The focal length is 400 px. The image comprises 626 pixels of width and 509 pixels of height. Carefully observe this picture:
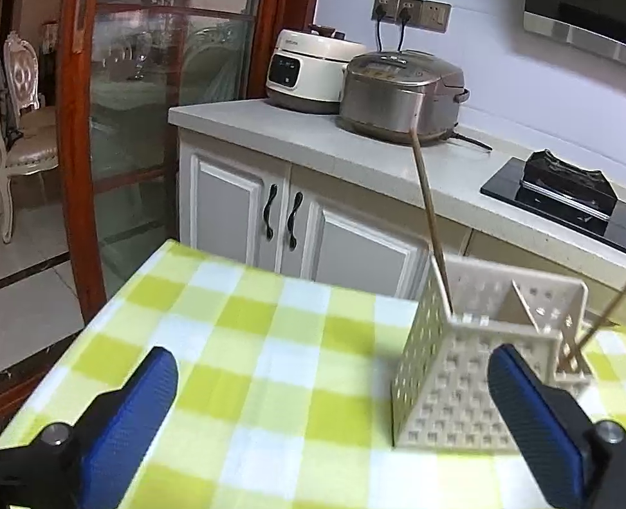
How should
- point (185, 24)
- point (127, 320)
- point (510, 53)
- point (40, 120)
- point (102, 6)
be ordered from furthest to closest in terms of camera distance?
1. point (40, 120)
2. point (185, 24)
3. point (510, 53)
4. point (102, 6)
5. point (127, 320)

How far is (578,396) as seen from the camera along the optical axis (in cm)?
24.9

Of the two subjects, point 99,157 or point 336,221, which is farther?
point 99,157

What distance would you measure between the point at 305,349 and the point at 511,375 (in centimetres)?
31.1

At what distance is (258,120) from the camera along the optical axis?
0.901 m

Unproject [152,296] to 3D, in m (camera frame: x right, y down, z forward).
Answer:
(-0.185, 0.049, 0.430)

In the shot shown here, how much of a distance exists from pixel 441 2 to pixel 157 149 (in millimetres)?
984

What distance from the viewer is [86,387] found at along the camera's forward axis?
302 mm

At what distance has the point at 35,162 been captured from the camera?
5.239 feet

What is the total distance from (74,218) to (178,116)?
0.399 metres

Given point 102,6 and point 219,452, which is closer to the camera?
point 219,452

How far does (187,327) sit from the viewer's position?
0.397 m

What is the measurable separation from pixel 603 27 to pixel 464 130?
0.531 metres

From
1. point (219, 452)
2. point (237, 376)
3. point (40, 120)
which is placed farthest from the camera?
point (40, 120)

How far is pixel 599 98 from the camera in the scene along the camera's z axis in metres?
0.816

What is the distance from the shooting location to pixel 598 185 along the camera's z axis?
0.656 m

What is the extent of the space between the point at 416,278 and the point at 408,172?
0.195m

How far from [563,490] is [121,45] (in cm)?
115.1

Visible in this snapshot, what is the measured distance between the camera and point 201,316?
0.414 metres

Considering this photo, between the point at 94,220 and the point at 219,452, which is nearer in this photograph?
the point at 219,452

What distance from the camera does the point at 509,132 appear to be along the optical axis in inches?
40.06

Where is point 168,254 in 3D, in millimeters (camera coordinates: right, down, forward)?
(-193, 1, 509)

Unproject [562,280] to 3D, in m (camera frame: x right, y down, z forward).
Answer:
(0.210, 0.024, 0.287)
